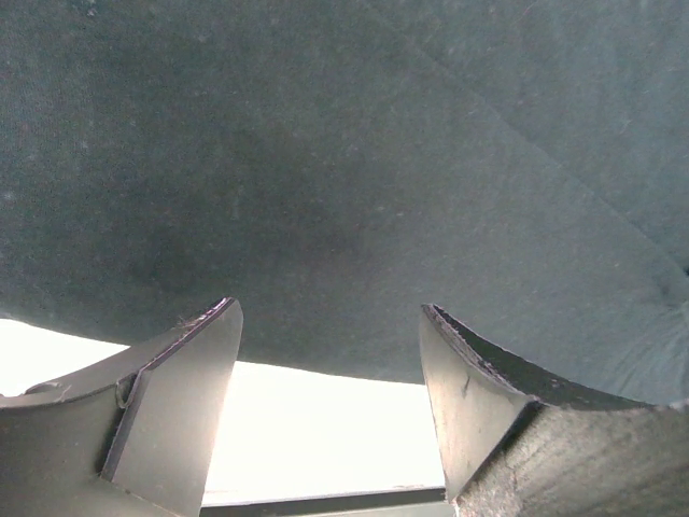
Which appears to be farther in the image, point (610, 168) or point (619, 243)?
point (619, 243)

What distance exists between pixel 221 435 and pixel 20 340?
0.101 metres

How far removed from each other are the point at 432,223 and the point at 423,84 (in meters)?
0.060

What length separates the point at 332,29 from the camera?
0.449 ft

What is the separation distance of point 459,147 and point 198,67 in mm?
105

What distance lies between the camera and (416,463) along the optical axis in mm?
294

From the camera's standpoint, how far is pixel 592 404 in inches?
2.52

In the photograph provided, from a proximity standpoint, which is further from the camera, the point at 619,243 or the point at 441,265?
the point at 619,243

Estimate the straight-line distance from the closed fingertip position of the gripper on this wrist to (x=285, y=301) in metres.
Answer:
0.040

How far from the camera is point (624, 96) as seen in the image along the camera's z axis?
194 mm

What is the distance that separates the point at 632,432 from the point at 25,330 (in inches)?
7.15

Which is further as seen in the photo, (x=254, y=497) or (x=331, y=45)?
(x=254, y=497)

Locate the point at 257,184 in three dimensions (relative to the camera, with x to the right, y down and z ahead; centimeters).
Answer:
(-3.1, -2.9, 15.4)

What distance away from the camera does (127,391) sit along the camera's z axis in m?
0.076

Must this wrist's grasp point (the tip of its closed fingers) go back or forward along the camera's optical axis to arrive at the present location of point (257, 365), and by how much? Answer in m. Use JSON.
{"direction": "forward", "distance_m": 0.048}

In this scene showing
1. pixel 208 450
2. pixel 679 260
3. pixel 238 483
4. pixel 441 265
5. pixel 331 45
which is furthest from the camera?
pixel 679 260

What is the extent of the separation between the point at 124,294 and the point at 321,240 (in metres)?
0.078

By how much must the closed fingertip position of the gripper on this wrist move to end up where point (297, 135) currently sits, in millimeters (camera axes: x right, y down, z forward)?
(-11, -63, 1)

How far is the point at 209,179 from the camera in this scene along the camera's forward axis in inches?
5.79

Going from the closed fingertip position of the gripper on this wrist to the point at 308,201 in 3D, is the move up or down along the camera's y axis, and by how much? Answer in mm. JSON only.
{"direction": "up", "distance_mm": 41}

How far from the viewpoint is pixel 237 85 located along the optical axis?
13.5 cm

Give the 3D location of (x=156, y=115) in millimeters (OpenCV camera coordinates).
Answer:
(-58, -46, 132)

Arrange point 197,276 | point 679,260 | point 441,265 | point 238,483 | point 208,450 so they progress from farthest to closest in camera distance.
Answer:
point 679,260, point 238,483, point 441,265, point 197,276, point 208,450

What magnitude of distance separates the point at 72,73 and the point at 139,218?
0.047m

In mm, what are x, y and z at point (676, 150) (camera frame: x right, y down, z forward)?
(180, -61, 225)

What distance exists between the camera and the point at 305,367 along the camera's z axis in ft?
0.675

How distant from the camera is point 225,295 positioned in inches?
6.79
